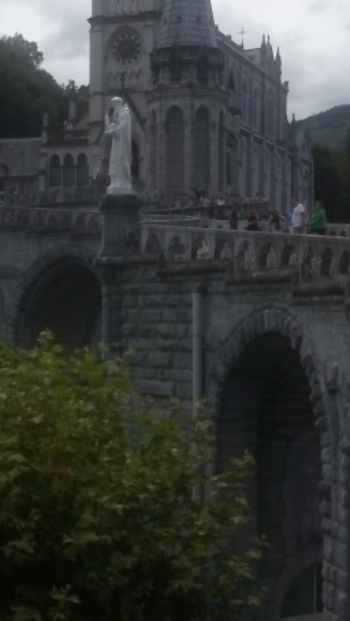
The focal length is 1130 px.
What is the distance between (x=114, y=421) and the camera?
483 inches

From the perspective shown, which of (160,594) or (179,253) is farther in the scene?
(179,253)

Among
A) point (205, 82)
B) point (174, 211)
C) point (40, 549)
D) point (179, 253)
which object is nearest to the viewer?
point (40, 549)

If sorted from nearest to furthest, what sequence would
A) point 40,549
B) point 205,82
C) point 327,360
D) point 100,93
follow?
point 40,549 → point 327,360 → point 205,82 → point 100,93

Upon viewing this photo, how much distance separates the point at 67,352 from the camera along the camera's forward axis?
94.6 feet

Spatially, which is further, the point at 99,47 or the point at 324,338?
the point at 99,47

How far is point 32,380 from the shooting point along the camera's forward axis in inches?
469

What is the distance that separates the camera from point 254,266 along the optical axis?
57.9 ft

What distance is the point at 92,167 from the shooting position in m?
65.6

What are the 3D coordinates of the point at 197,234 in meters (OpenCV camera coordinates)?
(0.39, -1.32, 19.63)

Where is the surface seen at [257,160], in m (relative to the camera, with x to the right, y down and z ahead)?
(5.78, -10.47, 78.56)

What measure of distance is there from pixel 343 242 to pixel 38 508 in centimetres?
604

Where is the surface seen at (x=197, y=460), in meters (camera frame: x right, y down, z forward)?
(0.25, 1.64, 12.55)

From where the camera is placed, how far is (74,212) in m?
26.6

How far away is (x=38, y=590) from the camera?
34.9 ft

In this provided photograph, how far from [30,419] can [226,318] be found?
7624mm

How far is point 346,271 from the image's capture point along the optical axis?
1498cm

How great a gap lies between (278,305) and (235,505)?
181 inches

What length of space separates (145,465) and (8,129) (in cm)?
6994

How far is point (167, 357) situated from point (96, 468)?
8.41 m

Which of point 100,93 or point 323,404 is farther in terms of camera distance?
point 100,93

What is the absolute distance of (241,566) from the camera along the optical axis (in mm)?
11645

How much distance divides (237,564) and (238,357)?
249 inches
